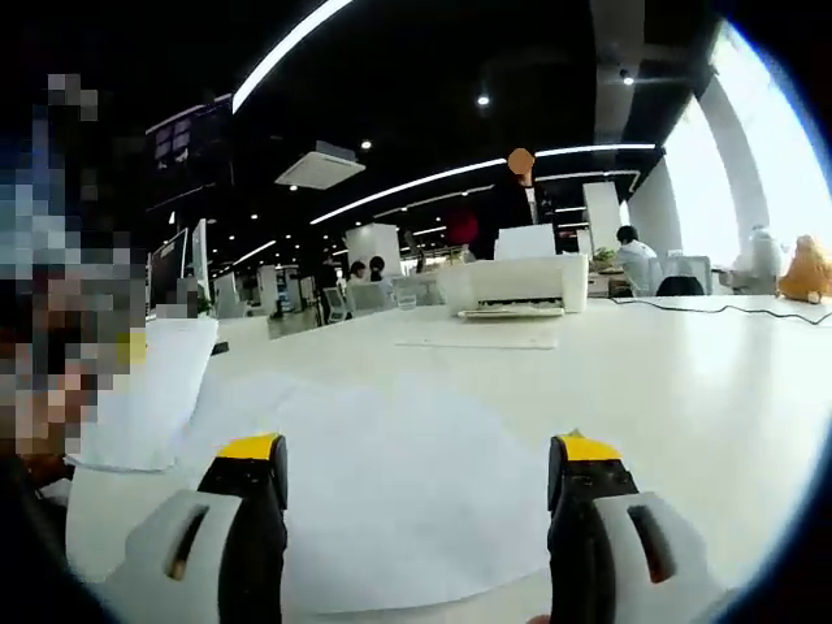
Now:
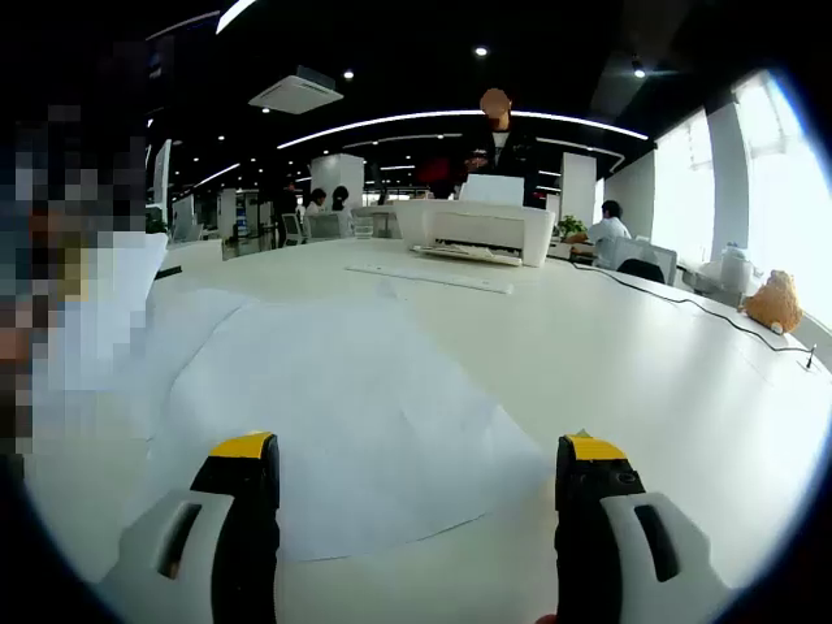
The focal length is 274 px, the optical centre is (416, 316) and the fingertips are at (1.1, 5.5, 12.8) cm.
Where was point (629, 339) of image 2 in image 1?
[677, 367]
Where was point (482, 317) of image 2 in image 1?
[534, 378]
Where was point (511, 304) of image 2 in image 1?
[558, 357]
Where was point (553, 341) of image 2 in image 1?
[603, 388]
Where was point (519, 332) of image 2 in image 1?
[570, 386]
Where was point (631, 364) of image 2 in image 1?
[680, 393]
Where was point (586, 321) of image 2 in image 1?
[633, 358]
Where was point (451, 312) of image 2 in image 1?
[503, 378]
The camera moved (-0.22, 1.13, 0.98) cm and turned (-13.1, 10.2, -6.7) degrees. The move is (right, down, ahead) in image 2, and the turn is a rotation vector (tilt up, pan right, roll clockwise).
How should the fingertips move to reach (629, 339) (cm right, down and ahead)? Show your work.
In image 1: (677, 367)
Lens distortion: too large to triangulate
Estimated depth ≈ 24.2 cm
Right of the camera ≈ 24.3 cm
Down from the camera ≈ 2.7 cm
Offset = (right, down, depth) − fingertips = (24.3, 2.7, 24.2) − (1.1, 5.5, 12.8) = (23.2, -2.8, 11.4) cm
If I closed now, would that point be between the fingertips? no
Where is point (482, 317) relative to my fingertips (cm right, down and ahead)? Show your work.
In image 1: (534, 378)
Lens distortion: too large to triangulate
Estimated depth ≈ 29.2 cm
Right of the camera ≈ 7.2 cm
Down from the camera ≈ 0.2 cm
Offset = (right, down, depth) − fingertips = (7.2, 0.2, 29.2) − (1.1, 5.5, 12.8) = (6.1, -5.3, 16.4) cm
If I closed now, would that point be between the fingertips? no
